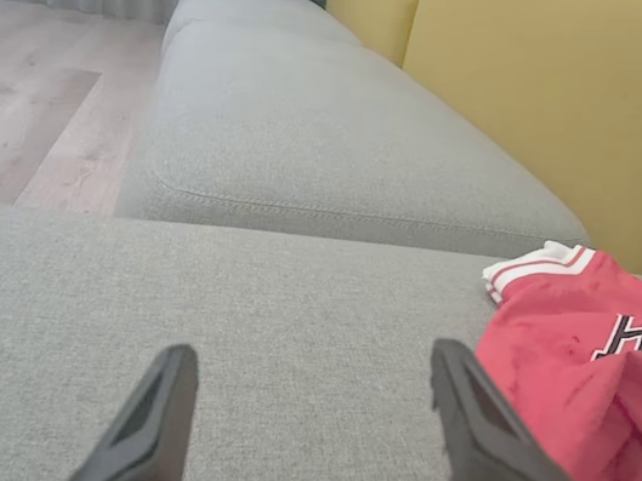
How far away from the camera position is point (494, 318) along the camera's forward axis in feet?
1.136

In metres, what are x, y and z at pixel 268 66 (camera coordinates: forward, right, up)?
(1.031, -0.087, 0.290)

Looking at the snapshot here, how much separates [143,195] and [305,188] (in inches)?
6.60

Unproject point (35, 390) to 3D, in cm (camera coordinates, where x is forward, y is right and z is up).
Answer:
(25.0, -12.4, -6.5)

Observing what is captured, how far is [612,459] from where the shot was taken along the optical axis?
0.228 m

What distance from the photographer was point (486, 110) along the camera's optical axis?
1127 mm

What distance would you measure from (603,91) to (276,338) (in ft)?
2.261

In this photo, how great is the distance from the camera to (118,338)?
291mm

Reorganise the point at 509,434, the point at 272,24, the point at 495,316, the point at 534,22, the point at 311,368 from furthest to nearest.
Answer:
the point at 272,24
the point at 534,22
the point at 495,316
the point at 311,368
the point at 509,434

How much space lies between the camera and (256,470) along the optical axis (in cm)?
23.2

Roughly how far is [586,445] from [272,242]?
0.276 metres

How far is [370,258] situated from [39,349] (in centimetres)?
24.2

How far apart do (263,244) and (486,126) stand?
2.573 ft

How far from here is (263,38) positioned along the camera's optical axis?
4.216ft

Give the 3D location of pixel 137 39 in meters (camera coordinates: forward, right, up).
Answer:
(2.967, -0.886, 0.969)

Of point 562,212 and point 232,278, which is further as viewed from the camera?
point 562,212

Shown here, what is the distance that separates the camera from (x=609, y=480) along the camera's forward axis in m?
0.229

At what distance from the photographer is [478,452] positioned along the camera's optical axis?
7.8 cm

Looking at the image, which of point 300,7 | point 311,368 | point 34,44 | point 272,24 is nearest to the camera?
point 311,368

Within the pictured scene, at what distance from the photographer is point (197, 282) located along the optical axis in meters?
0.355

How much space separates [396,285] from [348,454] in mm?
167

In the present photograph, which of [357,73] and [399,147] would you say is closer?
[399,147]
